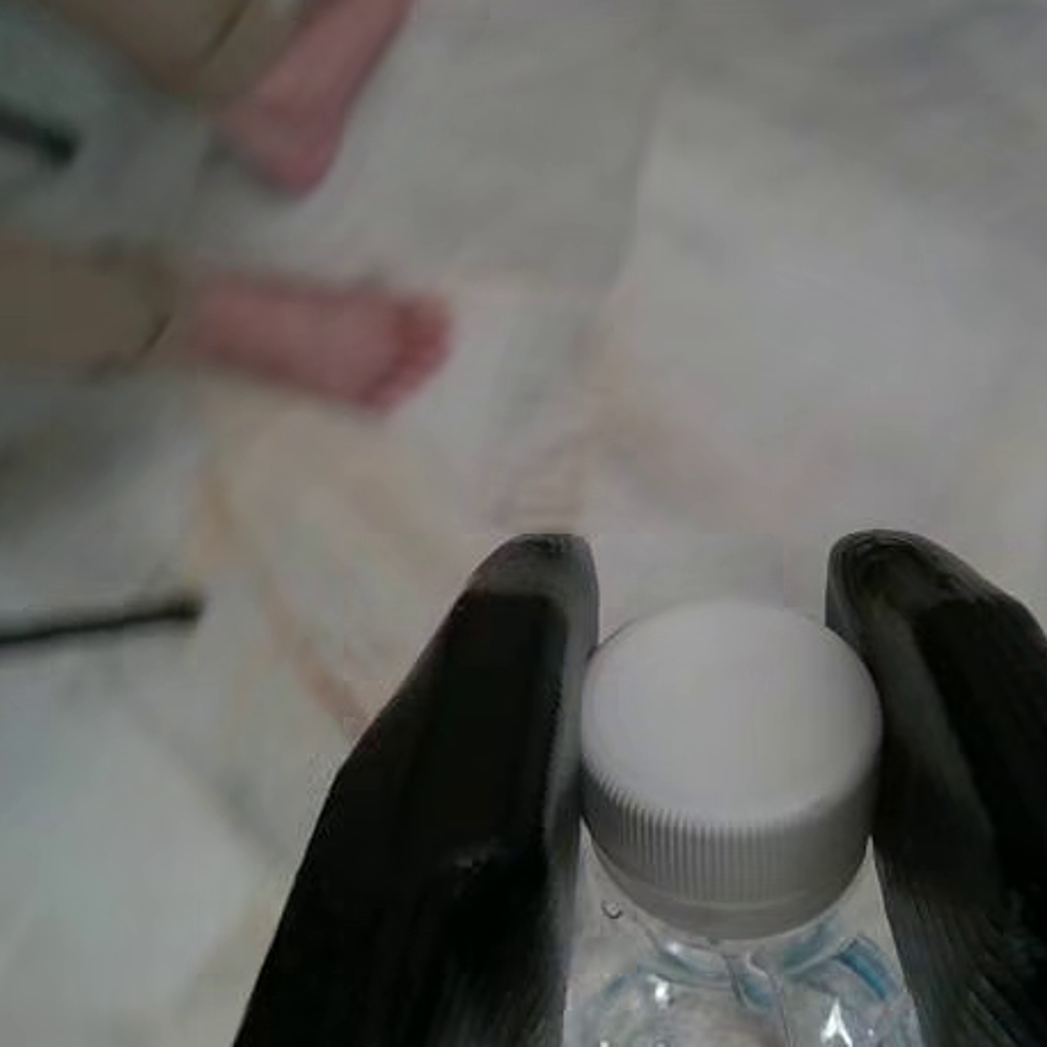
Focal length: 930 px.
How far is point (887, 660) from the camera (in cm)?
7.9
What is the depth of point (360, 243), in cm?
77.5
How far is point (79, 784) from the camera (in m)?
0.793
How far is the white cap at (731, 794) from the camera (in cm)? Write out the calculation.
True span ≈ 3.0 cm
Opposite edges: (731, 601), (731, 938)
Span in pixels = 938 − 601 = 337 px
Distance from the camera = focal length × true span ÷ span in pixels = 930 × 3.0 ÷ 337 = 8.3 cm
